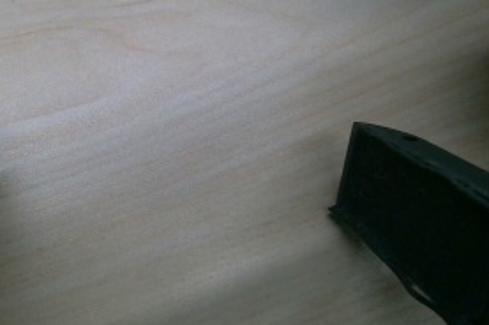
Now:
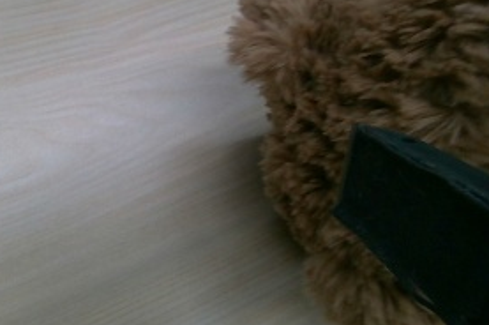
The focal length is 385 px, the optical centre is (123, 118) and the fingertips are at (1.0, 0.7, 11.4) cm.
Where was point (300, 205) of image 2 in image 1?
out of view
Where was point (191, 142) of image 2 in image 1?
[374, 55]
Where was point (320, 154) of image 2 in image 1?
out of view
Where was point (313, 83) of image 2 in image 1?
out of view
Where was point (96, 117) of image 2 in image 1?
[205, 13]
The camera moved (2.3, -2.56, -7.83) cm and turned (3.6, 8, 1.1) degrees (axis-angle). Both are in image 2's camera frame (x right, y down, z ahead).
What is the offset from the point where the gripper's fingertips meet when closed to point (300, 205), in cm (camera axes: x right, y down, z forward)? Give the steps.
Match in image 1: out of view, so can't triangulate
Depth by eye ≈ 14.2 cm
Right of the camera = (x - centre x) * depth / focal length = (300 - 123) * 14.2 / 385 = 6.5 cm
Down from the camera = (y - centre y) * depth / focal length = (205 - 118) * 14.2 / 385 = 3.2 cm
From the fingertips = (right, down, depth) - fingertips = (6.5, 3.2, 14.2) - (1.0, 0.7, 11.4) = (5.5, 2.5, 2.8) cm
Is that point where the fingertips would close? no
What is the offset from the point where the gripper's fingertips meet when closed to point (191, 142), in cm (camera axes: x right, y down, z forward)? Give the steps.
Match in image 1: (374, 55)
Lens distortion: small
Without the rotation = (374, 55) rotated by (-3.6, -8, -1.1) degrees = (301, 79)
Disparity in x = 301 - 191 = 110 px
Pixels from centre = 301 - 123 = 178 px
Depth = (focal length * move right - pixels from centre * move ahead) / disparity = (385 * 2.3 - 178 * (-7.83)) / 110 = (885.5 - (-1393.74)) / 110 = 2279.24 / 110 = 20.7 cm
Right of the camera = (x - centre x) * depth / focal length = (191 - 123) * 20.7 / 385 = 3.7 cm
Down from the camera = (y - centre y) * depth / focal length = (142 - 118) * 20.7 / 385 = 1.3 cm
From the fingertips = (right, down, depth) - fingertips = (3.7, 1.3, 20.7) - (1.0, 0.7, 11.4) = (2.7, 0.6, 9.3) cm
Is that point where the fingertips would close? no
